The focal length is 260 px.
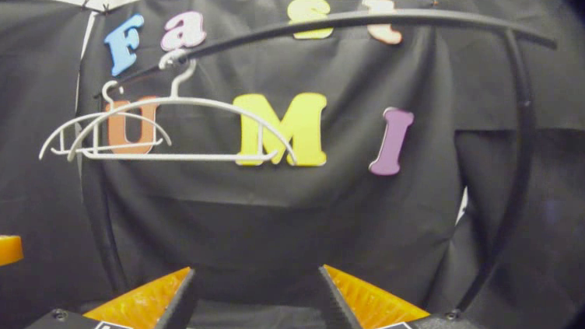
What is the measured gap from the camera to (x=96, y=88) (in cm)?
89.5

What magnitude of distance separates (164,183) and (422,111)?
1.156 meters

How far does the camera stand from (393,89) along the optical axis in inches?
36.57

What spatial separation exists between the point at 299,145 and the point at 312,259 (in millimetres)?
567

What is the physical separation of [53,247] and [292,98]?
4.361 ft

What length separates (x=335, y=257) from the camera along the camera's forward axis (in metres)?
1.040

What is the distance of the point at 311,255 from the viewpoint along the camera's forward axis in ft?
3.394

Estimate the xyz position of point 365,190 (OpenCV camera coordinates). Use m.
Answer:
(0.302, 0.116, 0.995)

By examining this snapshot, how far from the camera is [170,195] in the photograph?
3.182 ft

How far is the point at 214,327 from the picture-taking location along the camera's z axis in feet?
3.769

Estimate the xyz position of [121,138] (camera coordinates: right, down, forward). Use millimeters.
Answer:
(-764, -143, 935)

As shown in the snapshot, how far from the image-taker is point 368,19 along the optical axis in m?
0.203

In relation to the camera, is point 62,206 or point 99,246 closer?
point 62,206

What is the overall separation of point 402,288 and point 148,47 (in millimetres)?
1772

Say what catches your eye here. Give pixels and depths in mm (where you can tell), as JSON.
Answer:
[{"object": "curved rail support", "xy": [522, 185]}, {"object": "black rail", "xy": [364, 22], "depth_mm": 208}]

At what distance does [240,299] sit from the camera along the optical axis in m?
1.087
